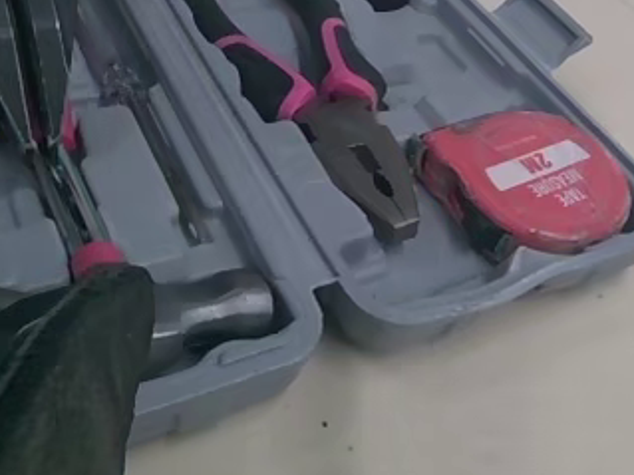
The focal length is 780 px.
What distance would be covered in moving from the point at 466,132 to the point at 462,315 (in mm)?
68

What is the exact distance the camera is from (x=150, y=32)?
0.25m

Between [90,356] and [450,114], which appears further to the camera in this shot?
[450,114]

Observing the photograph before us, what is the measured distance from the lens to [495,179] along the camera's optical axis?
0.752 ft

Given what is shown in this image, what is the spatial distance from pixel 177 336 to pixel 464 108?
129mm

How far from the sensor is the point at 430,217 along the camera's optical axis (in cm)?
23.0

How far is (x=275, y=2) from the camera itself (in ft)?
0.95

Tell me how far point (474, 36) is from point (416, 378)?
154 millimetres

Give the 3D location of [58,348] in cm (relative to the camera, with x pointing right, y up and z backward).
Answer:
(-2.3, -1.0, -7.3)

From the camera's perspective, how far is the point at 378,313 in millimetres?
193

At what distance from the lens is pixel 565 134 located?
249 millimetres

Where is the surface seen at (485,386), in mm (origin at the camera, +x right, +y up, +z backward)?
(44, -39, -201)

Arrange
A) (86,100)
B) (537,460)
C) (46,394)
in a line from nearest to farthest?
(46,394), (537,460), (86,100)

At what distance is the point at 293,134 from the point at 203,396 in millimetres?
93

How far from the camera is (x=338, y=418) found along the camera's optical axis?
188mm

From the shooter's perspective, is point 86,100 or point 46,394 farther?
point 86,100

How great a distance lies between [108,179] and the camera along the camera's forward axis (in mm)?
212

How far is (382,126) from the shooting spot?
24.2cm

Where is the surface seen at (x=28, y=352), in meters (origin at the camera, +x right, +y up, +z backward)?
(-0.025, -0.010, -0.071)

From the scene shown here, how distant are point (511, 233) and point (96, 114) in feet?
0.41

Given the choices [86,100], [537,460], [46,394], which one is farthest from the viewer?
[86,100]

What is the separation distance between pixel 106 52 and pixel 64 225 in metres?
0.07

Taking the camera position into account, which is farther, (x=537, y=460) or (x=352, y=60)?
(x=352, y=60)
